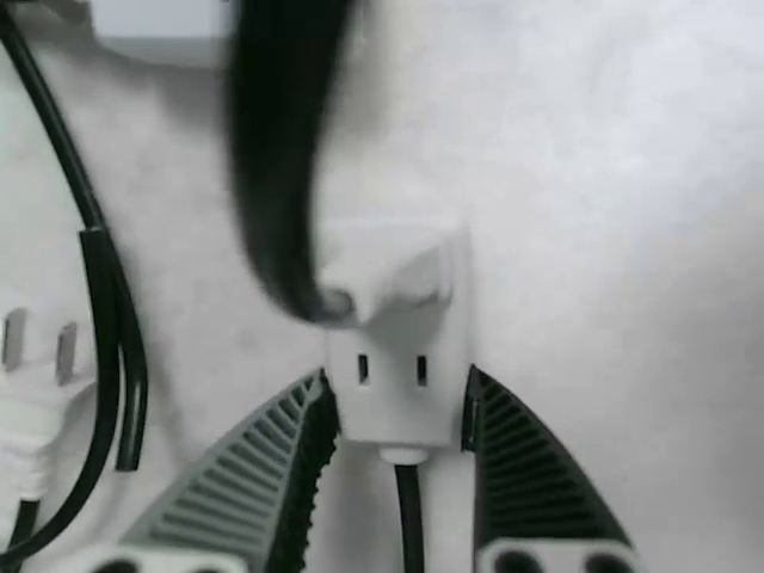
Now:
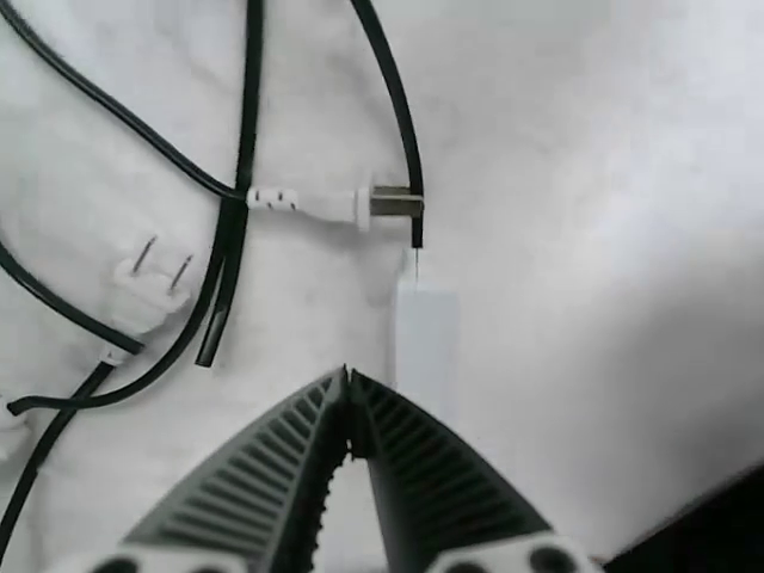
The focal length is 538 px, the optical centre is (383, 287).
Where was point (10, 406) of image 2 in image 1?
out of view
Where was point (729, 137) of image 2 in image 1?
out of view
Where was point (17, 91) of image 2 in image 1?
out of view
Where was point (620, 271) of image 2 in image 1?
[688, 173]
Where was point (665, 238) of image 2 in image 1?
[743, 96]
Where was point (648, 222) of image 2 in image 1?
[705, 80]
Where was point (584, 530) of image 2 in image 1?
out of view
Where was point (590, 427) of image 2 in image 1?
[737, 446]
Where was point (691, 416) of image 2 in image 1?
out of view
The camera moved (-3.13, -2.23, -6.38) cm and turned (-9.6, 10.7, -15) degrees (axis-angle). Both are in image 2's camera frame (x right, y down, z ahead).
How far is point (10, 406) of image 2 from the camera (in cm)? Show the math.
In image 1: out of view, so can't triangulate
Depth by eye ~ 19.7 cm
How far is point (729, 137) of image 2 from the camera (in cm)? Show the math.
In image 1: out of view, so can't triangulate
Depth by eye ~ 16.2 cm
